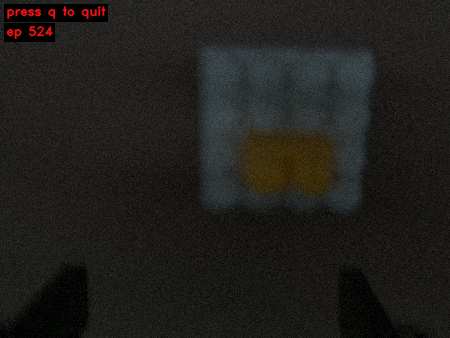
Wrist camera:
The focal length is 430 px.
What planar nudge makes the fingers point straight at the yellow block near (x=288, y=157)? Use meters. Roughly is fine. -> 0.04 m to the right, 0.02 m up
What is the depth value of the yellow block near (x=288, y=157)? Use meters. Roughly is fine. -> 0.30 m
